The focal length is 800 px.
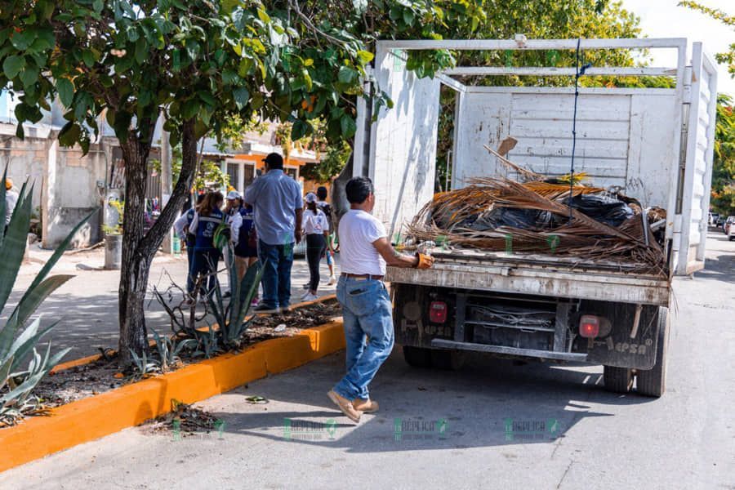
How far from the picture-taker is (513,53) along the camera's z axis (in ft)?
35.1

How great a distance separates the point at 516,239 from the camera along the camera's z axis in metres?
6.72

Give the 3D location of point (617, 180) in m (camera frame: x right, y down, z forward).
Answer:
(2.61, -0.68, 8.34)

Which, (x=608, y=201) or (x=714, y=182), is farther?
(x=714, y=182)

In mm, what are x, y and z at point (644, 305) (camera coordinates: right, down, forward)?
(2008, 435, 5793)

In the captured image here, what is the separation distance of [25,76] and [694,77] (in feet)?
15.3

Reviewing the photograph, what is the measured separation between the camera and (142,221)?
6016mm

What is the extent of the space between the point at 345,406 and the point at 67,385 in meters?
1.88

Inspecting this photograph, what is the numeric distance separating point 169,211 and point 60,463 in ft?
7.40

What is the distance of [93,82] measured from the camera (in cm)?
554

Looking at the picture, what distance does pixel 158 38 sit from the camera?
15.0 feet

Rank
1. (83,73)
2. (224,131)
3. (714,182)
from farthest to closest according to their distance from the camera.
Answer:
(714,182) > (224,131) > (83,73)

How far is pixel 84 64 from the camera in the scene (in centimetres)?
526

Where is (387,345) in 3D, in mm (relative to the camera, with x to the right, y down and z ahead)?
(141, 709, 5621)

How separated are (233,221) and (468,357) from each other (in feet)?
12.3

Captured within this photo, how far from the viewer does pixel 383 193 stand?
22.9 feet

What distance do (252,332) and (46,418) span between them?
293cm

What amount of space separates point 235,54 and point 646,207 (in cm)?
481

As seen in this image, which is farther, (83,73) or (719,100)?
(719,100)

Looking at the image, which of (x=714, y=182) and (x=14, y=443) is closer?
(x=14, y=443)

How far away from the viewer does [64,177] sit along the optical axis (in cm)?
1836

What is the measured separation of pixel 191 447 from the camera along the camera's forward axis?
4840 millimetres

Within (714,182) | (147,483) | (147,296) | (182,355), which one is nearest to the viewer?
(147,483)
